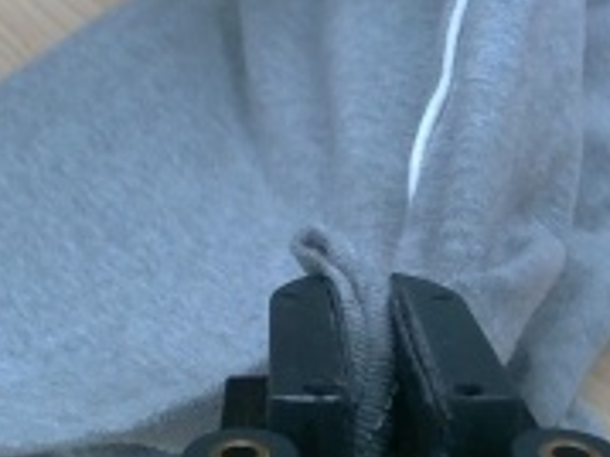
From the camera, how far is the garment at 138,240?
0.220 meters
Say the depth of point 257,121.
0.247 meters
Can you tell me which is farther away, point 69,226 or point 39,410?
Point 69,226
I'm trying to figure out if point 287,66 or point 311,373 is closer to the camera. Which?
Point 311,373
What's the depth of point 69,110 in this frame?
0.253 meters
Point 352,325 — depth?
0.102 meters
